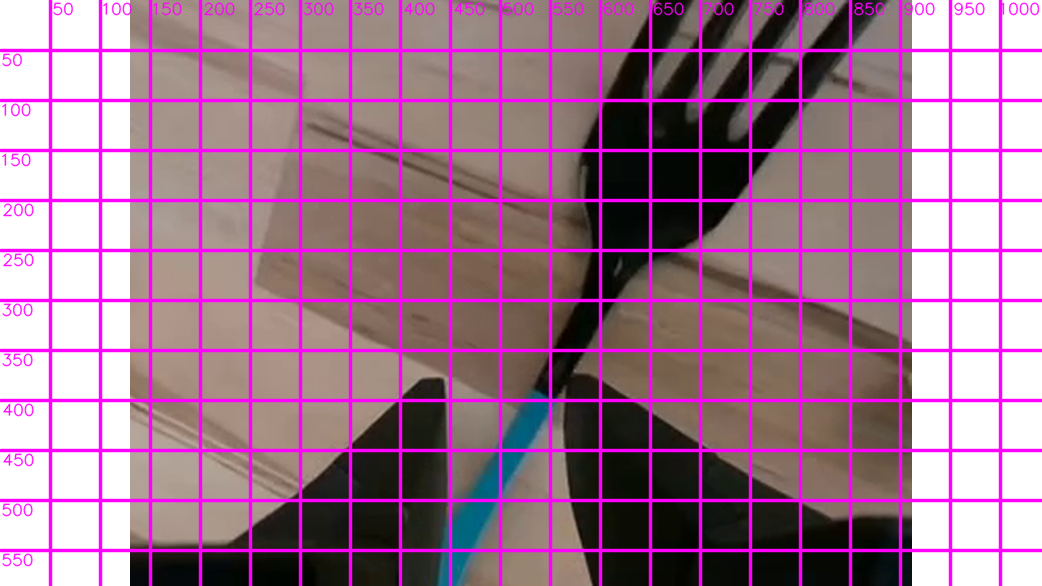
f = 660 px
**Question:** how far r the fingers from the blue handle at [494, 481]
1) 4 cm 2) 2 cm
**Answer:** 1

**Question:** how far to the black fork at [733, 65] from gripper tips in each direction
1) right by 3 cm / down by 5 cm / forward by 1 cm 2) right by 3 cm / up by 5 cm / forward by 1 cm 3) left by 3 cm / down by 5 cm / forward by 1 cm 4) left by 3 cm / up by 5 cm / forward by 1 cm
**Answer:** 2

